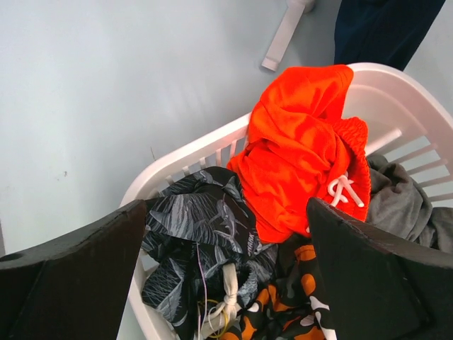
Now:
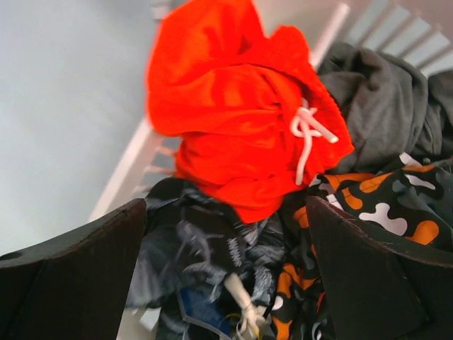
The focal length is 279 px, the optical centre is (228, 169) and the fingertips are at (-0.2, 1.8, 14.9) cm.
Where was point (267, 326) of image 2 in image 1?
[237, 322]
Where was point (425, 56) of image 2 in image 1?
[437, 194]
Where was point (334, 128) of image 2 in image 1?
[362, 198]
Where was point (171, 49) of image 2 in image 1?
[290, 84]
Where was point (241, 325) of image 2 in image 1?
[216, 309]
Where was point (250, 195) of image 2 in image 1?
[274, 214]
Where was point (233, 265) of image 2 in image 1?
[246, 252]
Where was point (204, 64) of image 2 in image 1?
[302, 107]
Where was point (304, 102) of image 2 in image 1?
[346, 173]
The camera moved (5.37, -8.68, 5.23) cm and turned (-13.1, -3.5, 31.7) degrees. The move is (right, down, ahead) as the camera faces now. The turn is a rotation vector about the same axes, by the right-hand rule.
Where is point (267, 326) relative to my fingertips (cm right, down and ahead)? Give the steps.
In image 1: (237, 322)
Lens distortion: small
Without the rotation = (237, 322) rotated by (13.1, 3.5, -31.7) degrees = (309, 222)
Disparity in y = 222 - 326 = -104 px
Pixels from centre = 222 - 169 = 53 px
Depth = (focal length * move down - pixels from centre * move ahead) / disparity = (279 * (-8.68) - 53 * 5.23) / (-104) = (-2421.72 - 277.19) / (-104) = -2698.91 / (-104) = 26.0 cm
Right of the camera: about 3.8 cm
Down from the camera: about 14.9 cm
From the fingertips = (right, down, depth) - fingertips = (3.8, 14.9, 26.0) - (-0.2, 1.8, 14.9) = (4.0, 13.1, 11.1) cm
Would closing now pinch that exact spot? no
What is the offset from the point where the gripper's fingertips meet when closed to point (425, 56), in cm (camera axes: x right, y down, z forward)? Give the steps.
In image 1: (437, 194)
Lens distortion: small
Without the rotation = (437, 194) rotated by (13.1, 3.5, -31.7) degrees = (438, 1)
Disparity in y = 1 - 56 = -55 px
Pixels from centre = 1 - 169 = -168 px
Depth = (focal length * move down - pixels from centre * move ahead) / disparity = (279 * (-8.68) - (-168) * 5.23) / (-55) = (-2421.72 - (-878.64)) / (-55) = -1543.08 / (-55) = 28.1 cm
Right of the camera: about 20.2 cm
Down from the camera: about -11.4 cm
From the fingertips = (right, down, depth) - fingertips = (20.2, -11.4, 28.1) - (-0.2, 1.8, 14.9) = (20.4, -13.2, 13.2) cm
Would closing now pinch that exact spot? no
